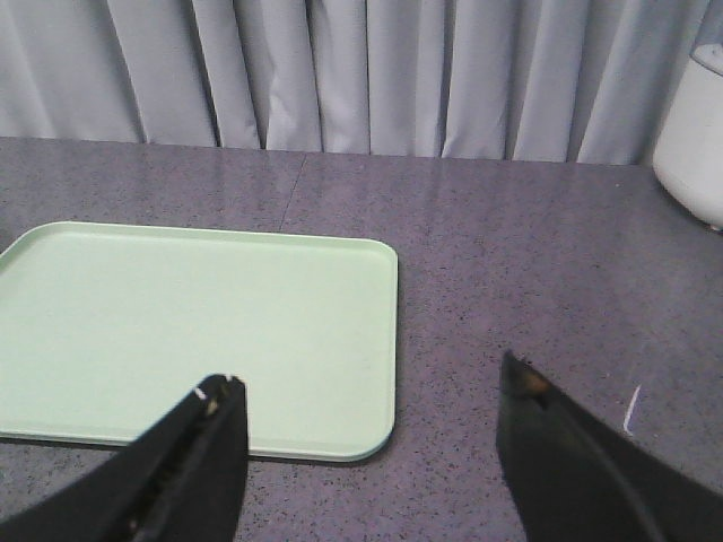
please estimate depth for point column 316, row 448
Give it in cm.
36.8 centimetres
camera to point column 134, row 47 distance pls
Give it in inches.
28.6 inches
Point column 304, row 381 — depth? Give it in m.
0.419 metres
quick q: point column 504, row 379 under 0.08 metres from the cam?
no
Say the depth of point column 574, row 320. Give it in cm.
49.2 centimetres
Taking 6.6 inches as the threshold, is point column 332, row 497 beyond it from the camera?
yes
